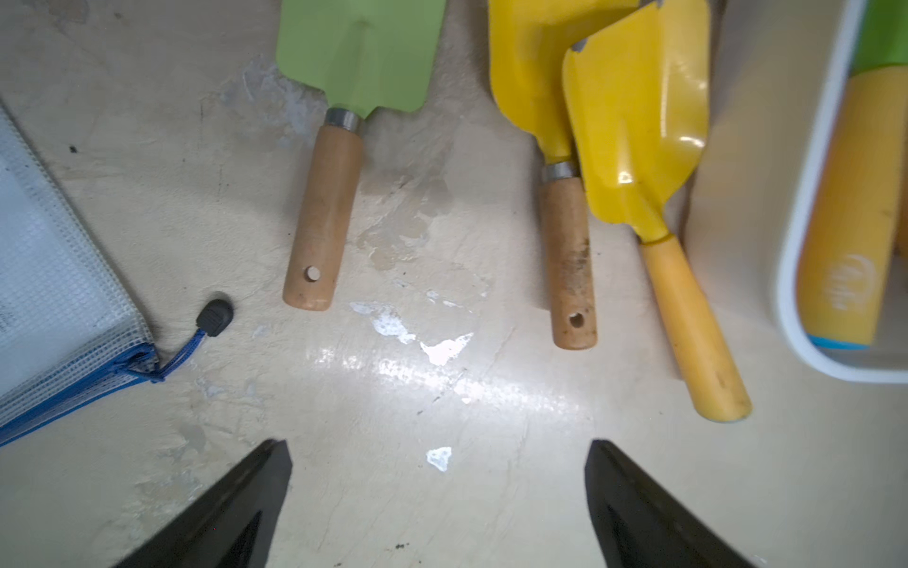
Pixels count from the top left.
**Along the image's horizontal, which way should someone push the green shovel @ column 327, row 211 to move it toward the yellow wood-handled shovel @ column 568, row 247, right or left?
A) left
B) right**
B

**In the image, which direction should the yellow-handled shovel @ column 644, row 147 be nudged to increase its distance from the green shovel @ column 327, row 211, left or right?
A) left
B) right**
B

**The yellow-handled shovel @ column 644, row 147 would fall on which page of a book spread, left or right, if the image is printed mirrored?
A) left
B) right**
A

